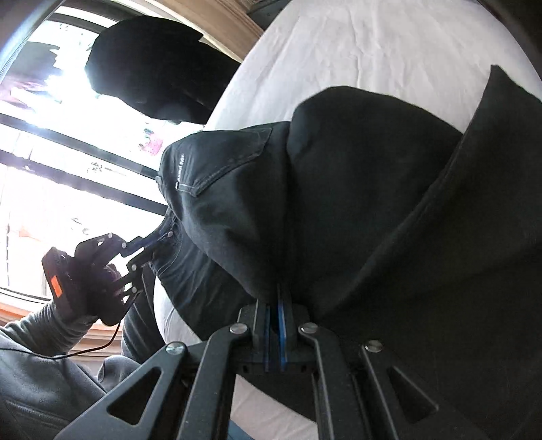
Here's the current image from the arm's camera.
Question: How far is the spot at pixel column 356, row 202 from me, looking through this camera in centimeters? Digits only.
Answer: 12.9

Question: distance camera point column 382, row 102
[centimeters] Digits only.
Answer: 12.5

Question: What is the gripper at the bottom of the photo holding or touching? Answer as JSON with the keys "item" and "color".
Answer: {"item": "fabric", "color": "black"}

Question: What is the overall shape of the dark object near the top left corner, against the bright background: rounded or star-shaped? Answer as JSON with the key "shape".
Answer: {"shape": "rounded"}

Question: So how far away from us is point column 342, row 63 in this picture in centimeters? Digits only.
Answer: 22.6

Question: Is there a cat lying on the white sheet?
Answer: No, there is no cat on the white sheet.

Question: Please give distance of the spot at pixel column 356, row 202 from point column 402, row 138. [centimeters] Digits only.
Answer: 6.1

